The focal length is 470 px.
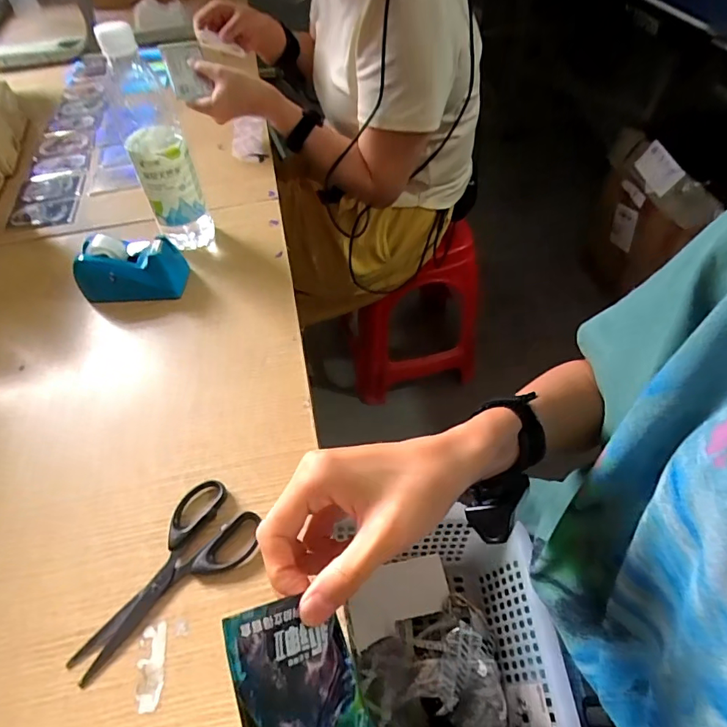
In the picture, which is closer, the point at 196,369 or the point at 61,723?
the point at 61,723

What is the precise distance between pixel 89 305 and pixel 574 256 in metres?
1.374

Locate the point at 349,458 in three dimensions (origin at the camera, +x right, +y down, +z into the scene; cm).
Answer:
(-0.8, 5.3, 26.4)

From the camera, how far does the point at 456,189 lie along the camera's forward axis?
0.897 meters

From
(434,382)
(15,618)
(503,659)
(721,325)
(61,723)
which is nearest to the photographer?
(721,325)

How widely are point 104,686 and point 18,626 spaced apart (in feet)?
0.277

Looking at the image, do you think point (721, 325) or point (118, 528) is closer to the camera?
point (721, 325)

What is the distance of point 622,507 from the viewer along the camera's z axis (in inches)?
13.55

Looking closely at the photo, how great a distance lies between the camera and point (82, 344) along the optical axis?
20.51 inches

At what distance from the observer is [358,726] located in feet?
0.775

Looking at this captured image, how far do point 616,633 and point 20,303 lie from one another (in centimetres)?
68.8

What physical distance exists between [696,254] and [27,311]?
661 millimetres

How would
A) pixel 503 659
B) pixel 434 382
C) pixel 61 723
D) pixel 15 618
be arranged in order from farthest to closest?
1. pixel 434 382
2. pixel 503 659
3. pixel 15 618
4. pixel 61 723

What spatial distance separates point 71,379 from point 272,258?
25.9 cm

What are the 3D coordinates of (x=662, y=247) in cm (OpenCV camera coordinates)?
(74.0, -28.6, 117.4)

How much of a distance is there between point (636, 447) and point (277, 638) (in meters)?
0.247

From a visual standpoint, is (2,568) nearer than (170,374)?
Yes

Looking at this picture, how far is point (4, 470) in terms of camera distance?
0.425m

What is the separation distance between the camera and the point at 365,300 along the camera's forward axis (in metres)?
1.053

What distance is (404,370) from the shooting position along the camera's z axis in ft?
4.108

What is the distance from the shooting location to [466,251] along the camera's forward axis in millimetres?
1073

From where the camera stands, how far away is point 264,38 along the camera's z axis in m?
0.866

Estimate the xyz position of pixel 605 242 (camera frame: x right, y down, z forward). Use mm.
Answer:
(744, -373, 1458)
